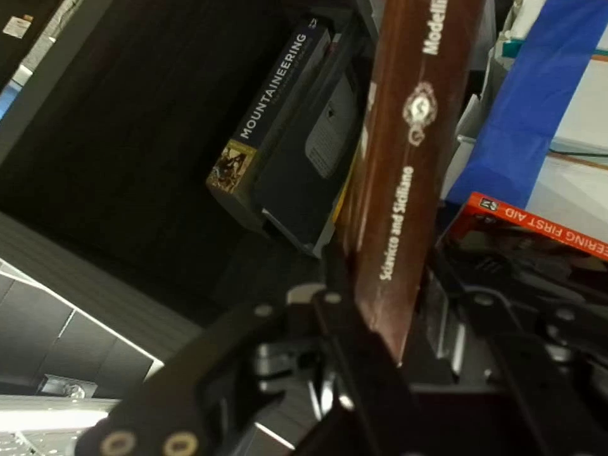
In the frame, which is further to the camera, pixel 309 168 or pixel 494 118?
pixel 309 168

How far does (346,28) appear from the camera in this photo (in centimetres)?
49.8

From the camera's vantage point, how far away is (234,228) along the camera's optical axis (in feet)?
1.978

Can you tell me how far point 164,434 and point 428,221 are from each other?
9.7 centimetres

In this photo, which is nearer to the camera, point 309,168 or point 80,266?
point 80,266

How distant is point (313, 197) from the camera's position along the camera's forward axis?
540mm

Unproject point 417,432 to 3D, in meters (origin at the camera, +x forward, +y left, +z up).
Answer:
(0.073, -0.018, -0.032)

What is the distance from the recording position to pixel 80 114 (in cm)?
36.7

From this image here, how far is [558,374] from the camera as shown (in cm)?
9.2

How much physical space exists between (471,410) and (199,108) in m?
0.439

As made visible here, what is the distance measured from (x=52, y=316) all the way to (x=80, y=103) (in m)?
4.609

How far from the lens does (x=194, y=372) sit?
9.5 cm

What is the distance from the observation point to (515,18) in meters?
0.362

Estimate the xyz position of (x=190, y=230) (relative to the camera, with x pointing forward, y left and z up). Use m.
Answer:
(0.535, 0.130, -0.003)

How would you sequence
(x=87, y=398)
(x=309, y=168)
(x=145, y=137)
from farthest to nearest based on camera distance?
(x=87, y=398) > (x=309, y=168) > (x=145, y=137)

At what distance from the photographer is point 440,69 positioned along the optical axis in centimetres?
12.8

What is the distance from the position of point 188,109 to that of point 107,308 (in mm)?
271

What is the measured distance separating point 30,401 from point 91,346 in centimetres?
71.0

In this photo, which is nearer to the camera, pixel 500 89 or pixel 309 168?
pixel 500 89

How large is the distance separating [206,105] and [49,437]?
16.815 ft

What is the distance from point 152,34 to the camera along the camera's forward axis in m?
0.390

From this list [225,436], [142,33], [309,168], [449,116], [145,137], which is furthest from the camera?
[309,168]

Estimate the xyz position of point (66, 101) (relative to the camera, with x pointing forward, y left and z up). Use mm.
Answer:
(353, 181, 97)
